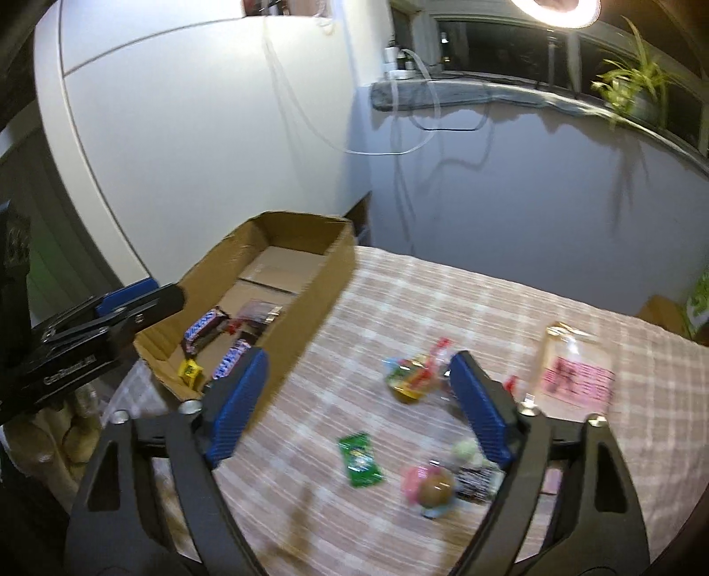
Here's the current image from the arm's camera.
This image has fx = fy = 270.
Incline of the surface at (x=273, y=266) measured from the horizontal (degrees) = 3
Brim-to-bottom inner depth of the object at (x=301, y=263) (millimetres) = 59
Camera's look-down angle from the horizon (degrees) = 44
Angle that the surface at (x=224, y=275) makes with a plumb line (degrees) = 13
